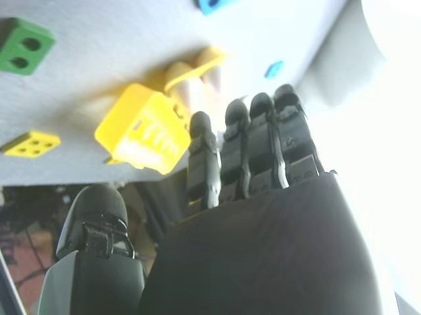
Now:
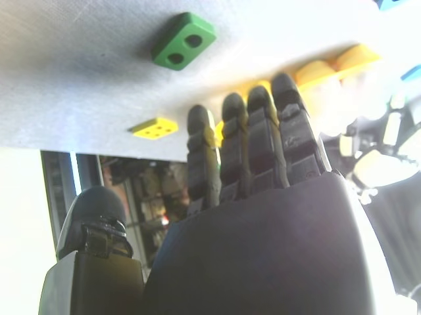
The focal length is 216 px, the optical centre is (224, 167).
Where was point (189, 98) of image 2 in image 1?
[59, 106]
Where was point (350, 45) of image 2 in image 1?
[203, 46]
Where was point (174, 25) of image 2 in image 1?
[4, 29]
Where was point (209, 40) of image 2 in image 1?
[49, 43]
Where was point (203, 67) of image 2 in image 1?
[60, 72]
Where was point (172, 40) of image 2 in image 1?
[4, 44]
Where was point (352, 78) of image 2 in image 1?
[210, 74]
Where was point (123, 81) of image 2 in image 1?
out of view
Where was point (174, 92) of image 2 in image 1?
[38, 101]
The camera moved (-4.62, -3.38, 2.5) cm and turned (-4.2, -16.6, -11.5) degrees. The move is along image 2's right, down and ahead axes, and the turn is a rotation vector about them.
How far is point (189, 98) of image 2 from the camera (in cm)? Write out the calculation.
In image 1: (59, 106)
Lens distortion: small
Without the rotation = (59, 106) rotated by (4.2, 16.6, 11.5) degrees = (153, 76)
Parallax in x = 153 - 189 = -36 px
Pixels from centre = 153 - 224 = -71 px
Depth = (focal length * move right - pixels from centre * move ahead) / parallax = (216 * (-4.62) - (-71) * 2.5) / (-36) = (-997.92 - (-177.5)) / (-36) = -820.42 / (-36) = 22.8 cm
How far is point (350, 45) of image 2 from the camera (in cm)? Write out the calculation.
In image 1: (203, 46)
Lens distortion: small
Without the rotation = (203, 46) rotated by (4.2, 16.6, 11.5) degrees = (295, 25)
Parallax in x = 295 - 350 = -55 px
Pixels from centre = 295 - 224 = 71 px
Depth = (focal length * move right - pixels from centre * move ahead) / parallax = (216 * (-4.62) - 71 * 2.5) / (-55) = (-997.92 - 177.5) / (-55) = -1175.42 / (-55) = 21.4 cm
